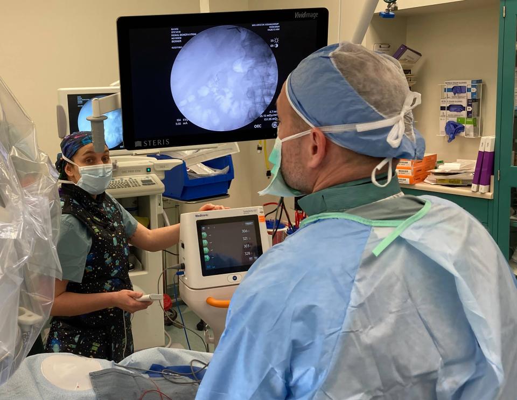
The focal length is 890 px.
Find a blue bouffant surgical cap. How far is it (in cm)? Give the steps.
Position in the image: (357, 101)
Edges: (300, 63), (424, 144)
Size in the image = √((424 − 300)² + (144 − 63)²) = 148 px
True size ≈ 30.2 cm
Depth = focal length × true size / size in the image = 890 × 30.2 / 148 = 181.6 cm
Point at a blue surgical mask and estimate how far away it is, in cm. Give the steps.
Position in the image: (277, 173)
Edges: (276, 195), (287, 136)
Size in the image = √((287 − 276)² + (195 − 136)²) = 60 px
True size ≈ 13.2 cm
Depth = focal length × true size / size in the image = 890 × 13.2 / 60 = 195.8 cm
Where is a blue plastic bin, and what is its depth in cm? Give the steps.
Position in the image: (197, 185)
Edges: (163, 184), (233, 176)
Size in the image = √((233 − 163)² + (184 − 176)²) = 70 px
True size ≈ 30.7 cm
Depth = focal length × true size / size in the image = 890 × 30.7 / 70 = 390.3 cm
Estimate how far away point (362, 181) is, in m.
1.812
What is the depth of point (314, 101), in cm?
182.8
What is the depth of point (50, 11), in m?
4.192
